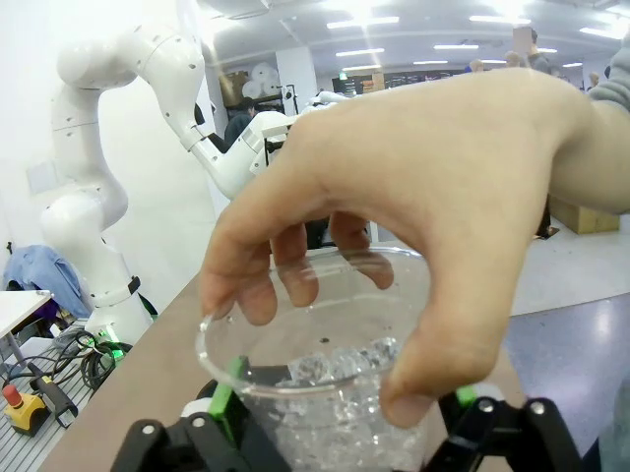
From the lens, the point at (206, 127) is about 0.6 metres away.
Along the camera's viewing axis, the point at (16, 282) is 1.7 metres out.
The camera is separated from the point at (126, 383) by 0.5 metres.
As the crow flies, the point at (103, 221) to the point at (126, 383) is 0.4 metres.
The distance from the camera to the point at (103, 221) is 0.7 metres.
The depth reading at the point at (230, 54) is 4.8 metres.
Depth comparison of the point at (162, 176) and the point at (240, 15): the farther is the point at (240, 15).
